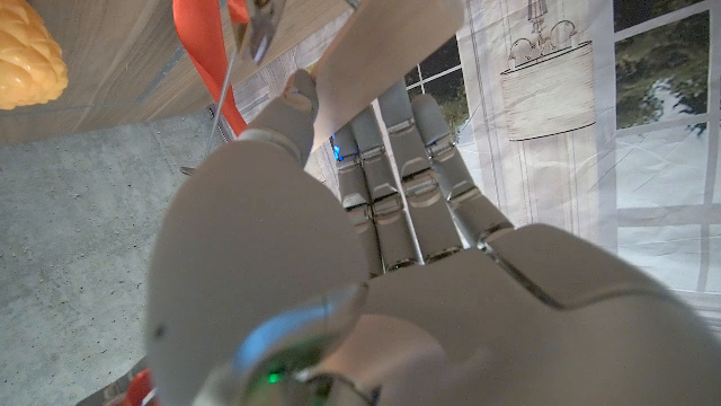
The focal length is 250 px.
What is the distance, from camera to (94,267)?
669mm

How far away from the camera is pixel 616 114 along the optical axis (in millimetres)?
368

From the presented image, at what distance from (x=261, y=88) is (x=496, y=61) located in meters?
0.596

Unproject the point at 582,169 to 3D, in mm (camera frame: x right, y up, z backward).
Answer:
(374, 60, -411)

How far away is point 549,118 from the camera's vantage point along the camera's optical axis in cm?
41.1

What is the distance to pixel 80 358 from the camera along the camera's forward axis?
0.640 m

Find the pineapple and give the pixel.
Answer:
(24, 56)

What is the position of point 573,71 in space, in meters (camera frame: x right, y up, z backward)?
(0.328, 0.189, -0.375)

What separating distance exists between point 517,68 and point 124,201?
100.9 centimetres

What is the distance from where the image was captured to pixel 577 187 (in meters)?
0.424

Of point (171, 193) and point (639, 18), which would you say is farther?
point (171, 193)

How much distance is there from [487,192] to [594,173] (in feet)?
0.518

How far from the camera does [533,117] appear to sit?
421 mm

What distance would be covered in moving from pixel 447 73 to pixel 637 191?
34.2 centimetres

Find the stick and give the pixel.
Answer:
[383,41]

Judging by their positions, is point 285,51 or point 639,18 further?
point 285,51

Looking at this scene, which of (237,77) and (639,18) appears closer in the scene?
(639,18)

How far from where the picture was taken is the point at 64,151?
2.108 feet

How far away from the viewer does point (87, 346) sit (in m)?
0.650
